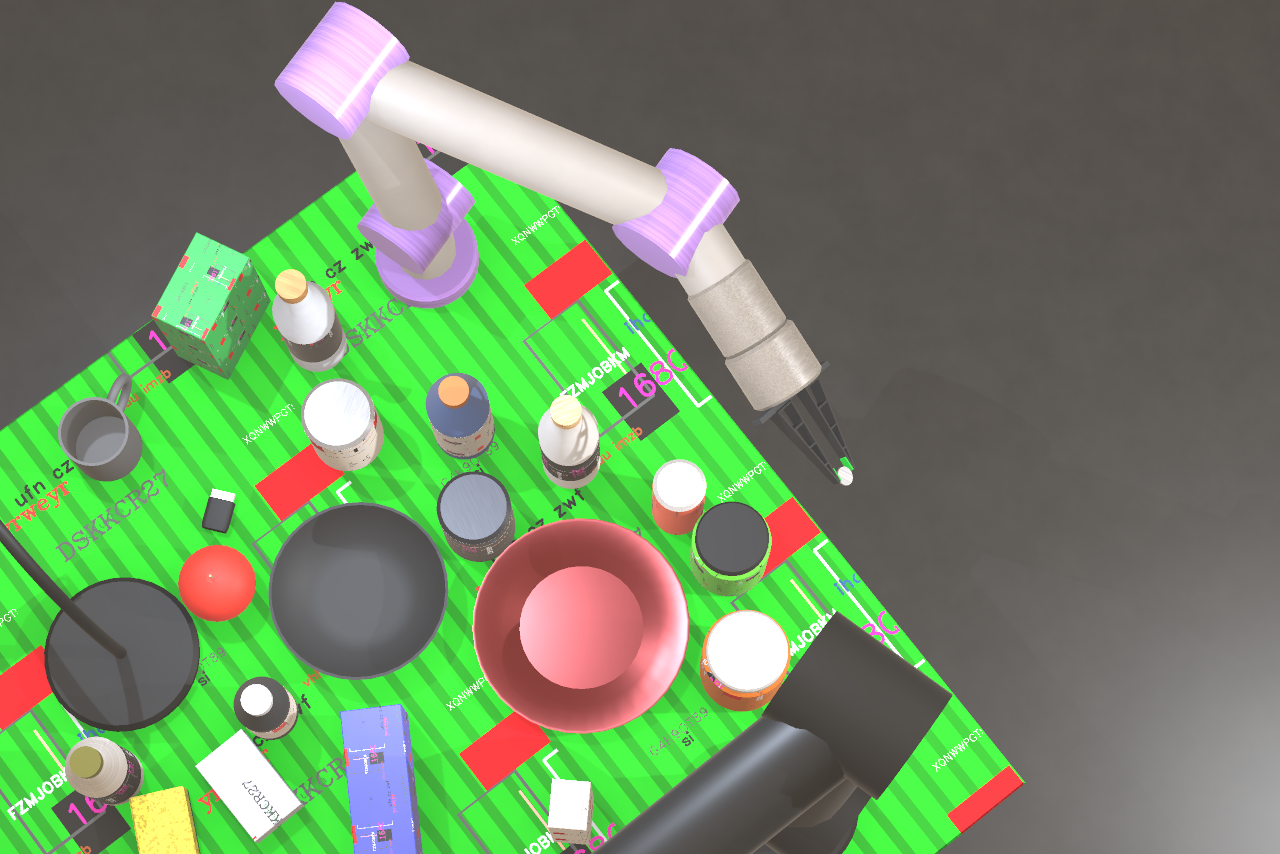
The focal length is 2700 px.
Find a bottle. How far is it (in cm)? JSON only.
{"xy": [308, 322], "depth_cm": 266.7}
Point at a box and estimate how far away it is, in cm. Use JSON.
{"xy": [211, 306], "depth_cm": 266.7}
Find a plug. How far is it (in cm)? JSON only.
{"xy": [219, 511], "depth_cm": 277.4}
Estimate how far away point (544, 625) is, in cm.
276.0
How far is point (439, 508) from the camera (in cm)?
268.0
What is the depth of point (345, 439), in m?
2.694
